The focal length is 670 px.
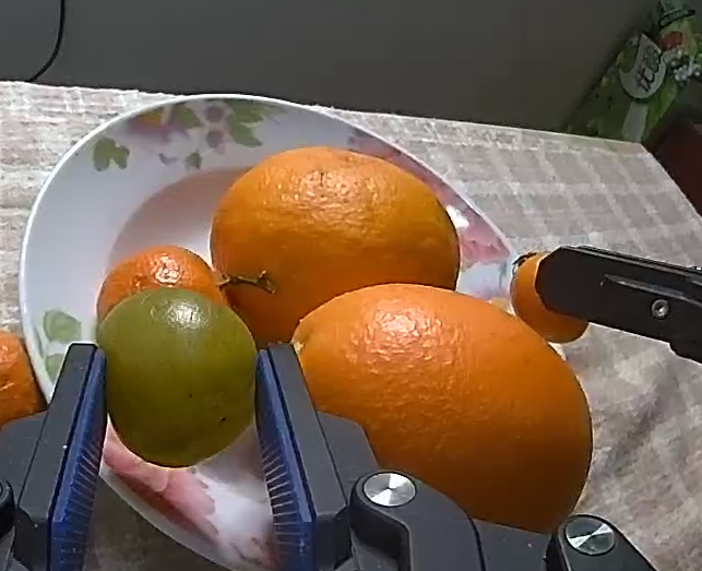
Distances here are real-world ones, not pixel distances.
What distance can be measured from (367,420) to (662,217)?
390 millimetres

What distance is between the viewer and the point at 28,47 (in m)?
0.493

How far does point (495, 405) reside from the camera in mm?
125

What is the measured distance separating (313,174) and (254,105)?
7.7 centimetres

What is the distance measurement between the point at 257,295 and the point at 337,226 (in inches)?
1.07

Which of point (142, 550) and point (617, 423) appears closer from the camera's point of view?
point (142, 550)

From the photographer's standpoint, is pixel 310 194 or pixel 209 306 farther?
pixel 310 194

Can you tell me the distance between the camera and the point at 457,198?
26.4 cm

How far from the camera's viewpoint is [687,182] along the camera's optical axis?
2.851 feet

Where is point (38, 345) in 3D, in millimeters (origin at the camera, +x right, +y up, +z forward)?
(-72, -16, 145)

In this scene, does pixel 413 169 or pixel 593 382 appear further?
pixel 593 382

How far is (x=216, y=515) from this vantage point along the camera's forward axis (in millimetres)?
147

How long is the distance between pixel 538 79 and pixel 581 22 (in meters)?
0.100

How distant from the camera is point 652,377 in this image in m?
0.312

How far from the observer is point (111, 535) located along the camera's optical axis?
157mm

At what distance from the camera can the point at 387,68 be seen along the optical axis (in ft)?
2.347

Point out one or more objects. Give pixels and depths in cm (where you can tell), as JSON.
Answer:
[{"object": "green citrus fruit", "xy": [179, 378], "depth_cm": 11.2}, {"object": "small mandarin", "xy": [159, 280]}, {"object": "flowered white plate", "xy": [50, 230], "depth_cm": 16.8}]

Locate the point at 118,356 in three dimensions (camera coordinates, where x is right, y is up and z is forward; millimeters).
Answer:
(-40, -13, 113)
